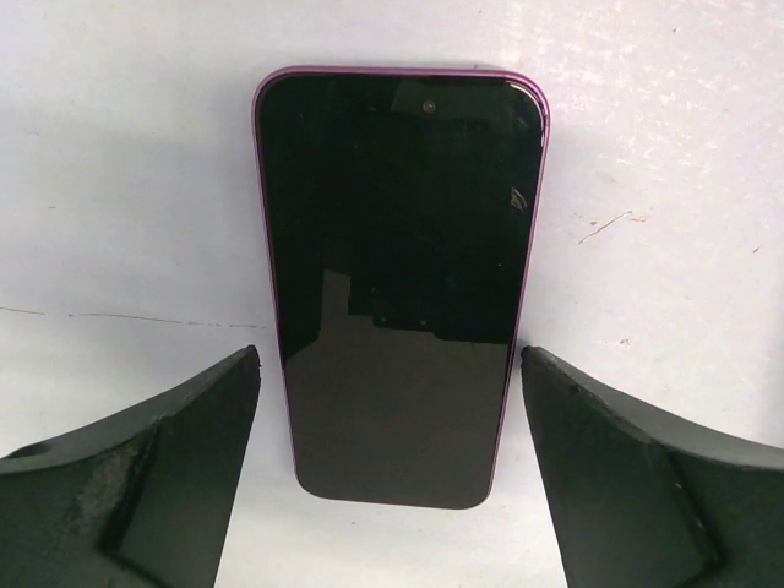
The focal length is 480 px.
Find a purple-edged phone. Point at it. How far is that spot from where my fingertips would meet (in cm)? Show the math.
Where the fingertips would meet: pixel (390, 354), depth ≈ 14.9 cm
Purple-edged phone: pixel (398, 245), depth ≈ 13.4 cm
Forward = object depth − fingertip depth = 13.4 − 14.9 = -1.5 cm
Right of the fingertips ≈ 0.3 cm
Down from the fingertips ≈ -3.2 cm
Total distance = √(forward² + right² + down²) = √((-1.5)² + 0.3² + (-3.2)²) = 3.5 cm
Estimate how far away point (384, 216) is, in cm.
13.0
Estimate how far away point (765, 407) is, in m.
0.157
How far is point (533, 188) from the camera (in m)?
0.123
